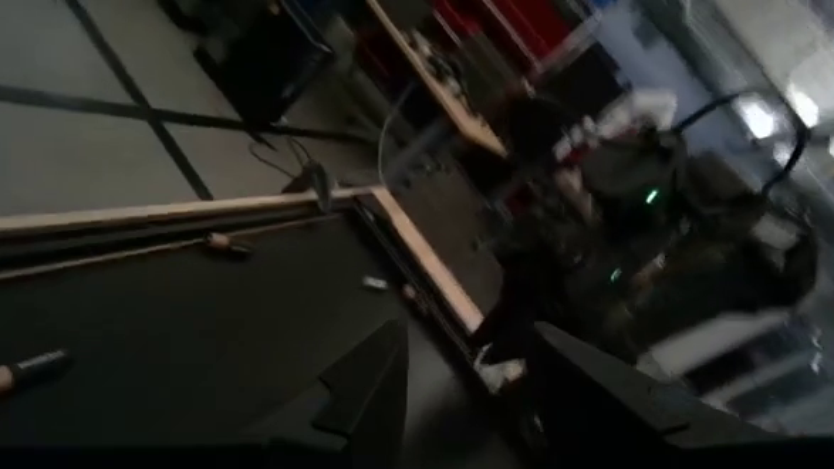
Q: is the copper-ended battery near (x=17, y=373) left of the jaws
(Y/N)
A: Y
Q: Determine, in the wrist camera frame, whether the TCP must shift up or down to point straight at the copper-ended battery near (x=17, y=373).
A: down
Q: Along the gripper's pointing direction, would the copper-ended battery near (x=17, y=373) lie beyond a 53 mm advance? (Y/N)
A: Y
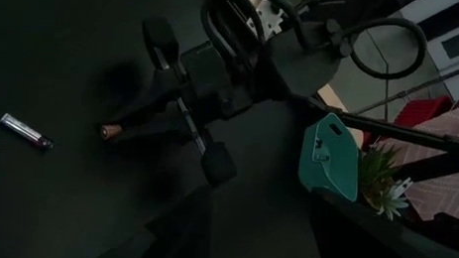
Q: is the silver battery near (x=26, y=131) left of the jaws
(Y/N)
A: Y
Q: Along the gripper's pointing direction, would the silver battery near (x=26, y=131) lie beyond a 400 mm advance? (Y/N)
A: N
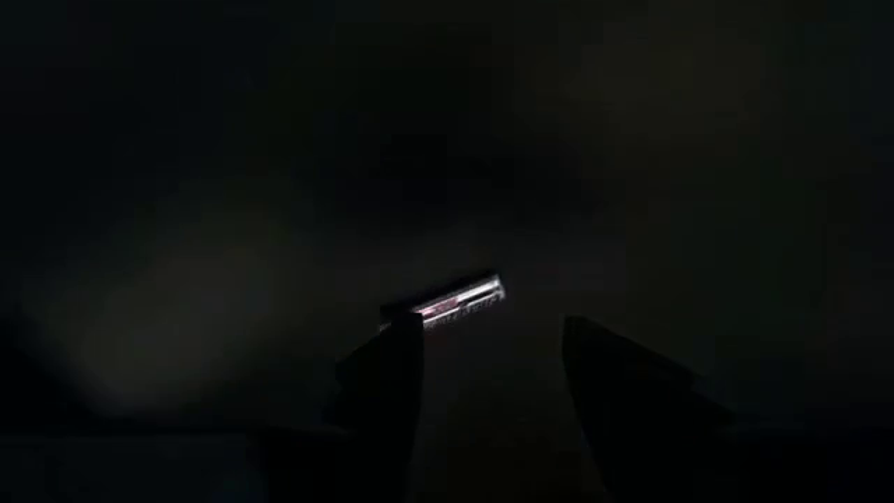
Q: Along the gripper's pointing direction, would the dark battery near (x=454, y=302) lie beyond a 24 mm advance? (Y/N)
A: Y
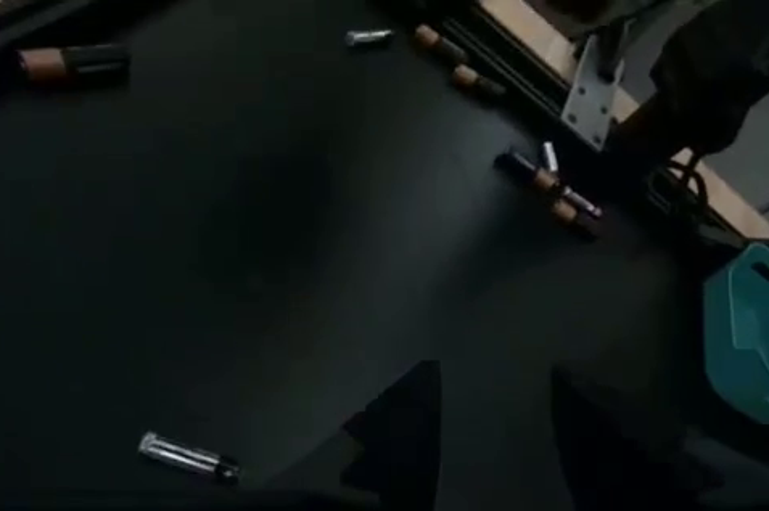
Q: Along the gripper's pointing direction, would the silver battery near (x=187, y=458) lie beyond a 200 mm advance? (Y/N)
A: N
